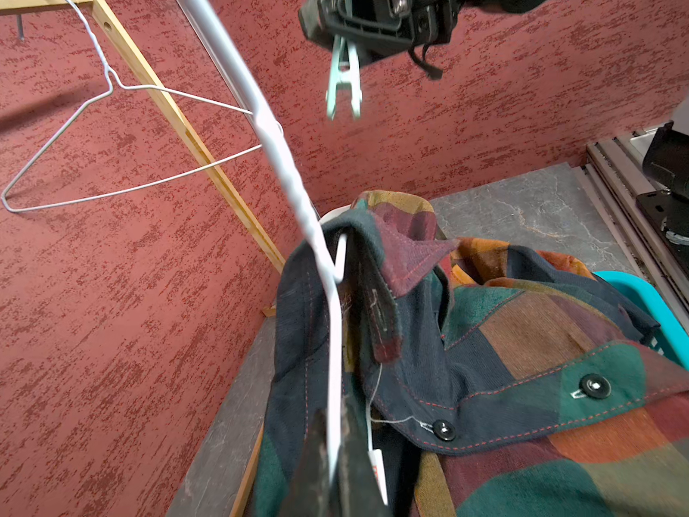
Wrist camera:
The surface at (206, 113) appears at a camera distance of 67.9 cm.
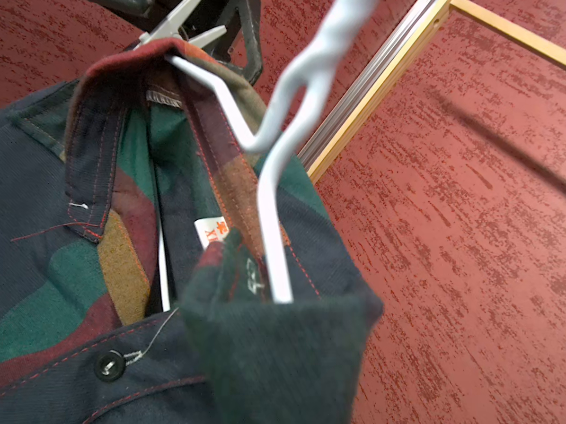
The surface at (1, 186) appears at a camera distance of 17.2 cm.
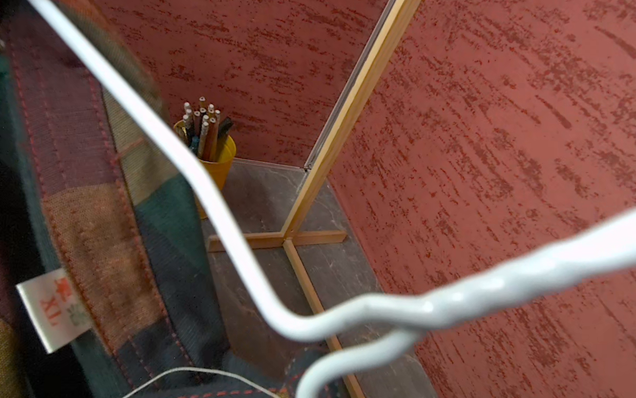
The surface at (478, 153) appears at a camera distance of 54.3 cm.
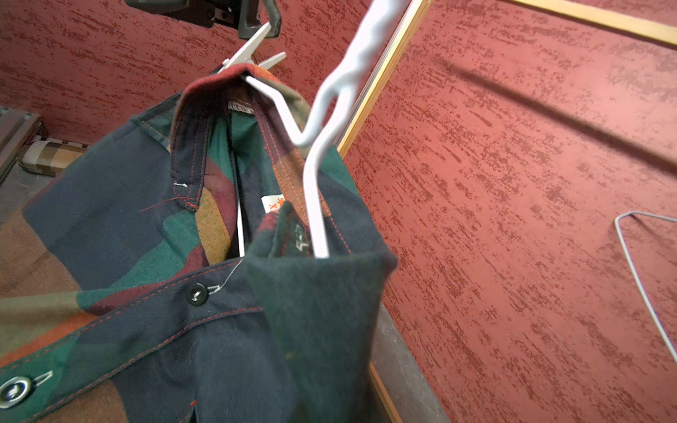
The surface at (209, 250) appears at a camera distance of 15.5 cm.
